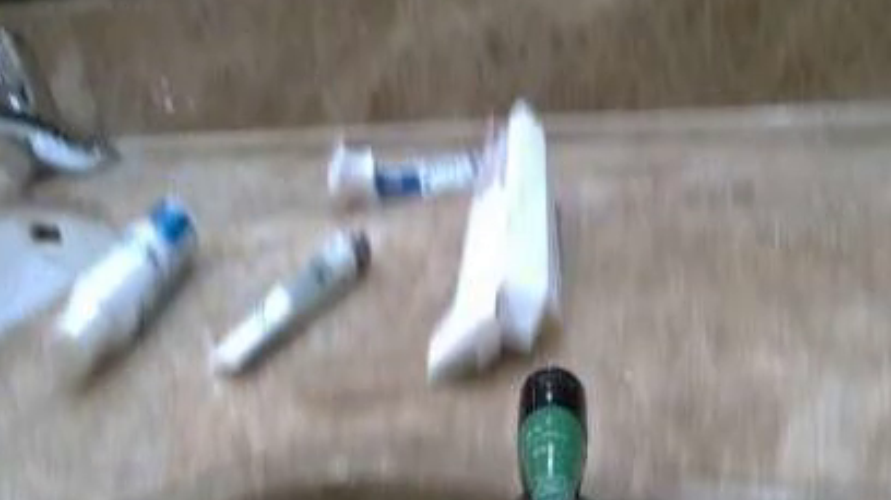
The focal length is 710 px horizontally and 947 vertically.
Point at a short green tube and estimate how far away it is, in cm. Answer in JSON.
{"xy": [551, 481], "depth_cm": 21.9}
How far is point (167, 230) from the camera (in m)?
0.492
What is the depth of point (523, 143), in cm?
46.5
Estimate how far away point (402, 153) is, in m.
0.654
